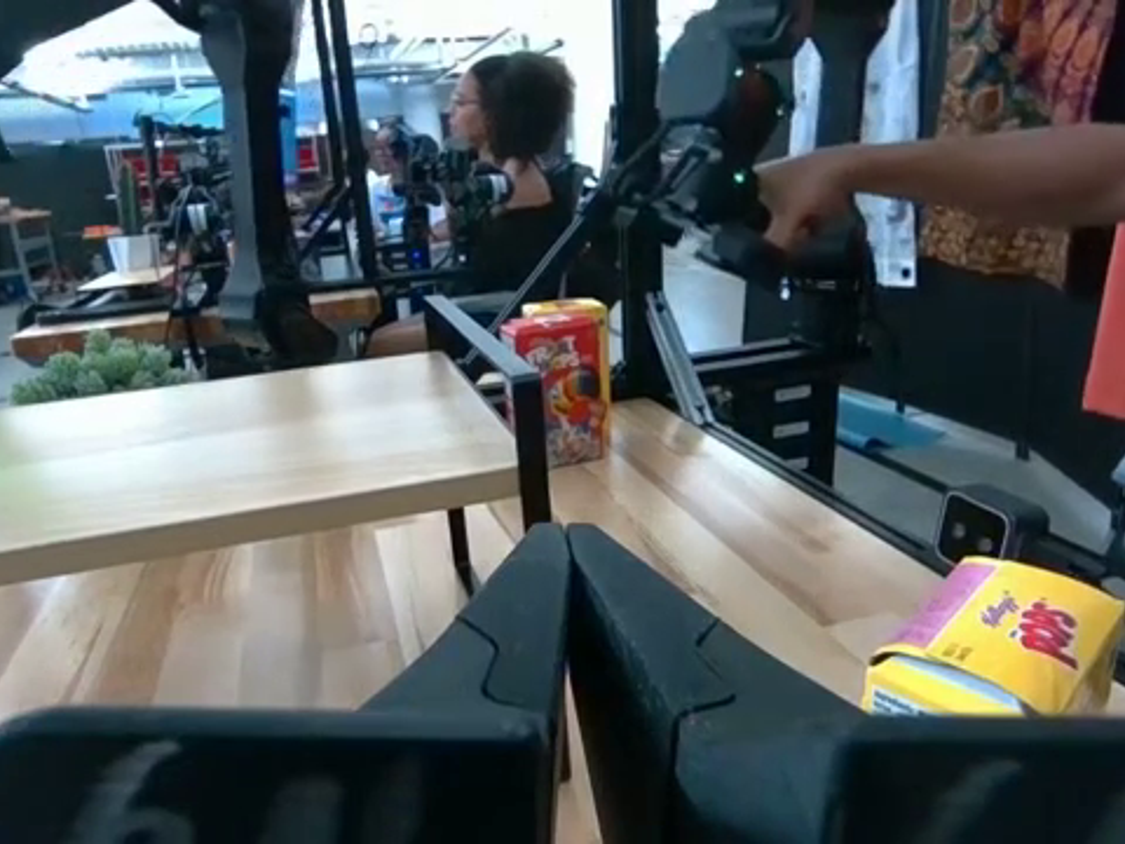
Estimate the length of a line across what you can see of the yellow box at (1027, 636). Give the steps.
True span ≈ 6.0 cm
Edges: (894, 636), (1119, 636)
Span in the image = 1119 - 894 = 225 px
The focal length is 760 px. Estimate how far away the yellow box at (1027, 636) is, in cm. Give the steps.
Distance = focal length * true span / span in the image = 760 * 6.0 / 225 = 20.3 cm
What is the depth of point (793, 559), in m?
0.479
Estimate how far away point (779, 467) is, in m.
0.615
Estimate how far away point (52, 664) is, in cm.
43.6
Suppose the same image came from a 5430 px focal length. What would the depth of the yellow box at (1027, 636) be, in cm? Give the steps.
Distance = focal length * true span / span in the image = 5430 * 6.0 / 225 = 144.8 cm
